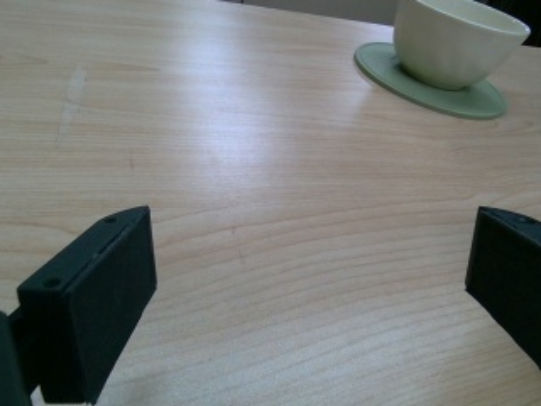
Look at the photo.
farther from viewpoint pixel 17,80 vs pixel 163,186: pixel 17,80
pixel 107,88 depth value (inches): 9
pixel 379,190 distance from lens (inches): 9
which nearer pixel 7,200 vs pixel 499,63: pixel 7,200
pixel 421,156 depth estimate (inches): 10
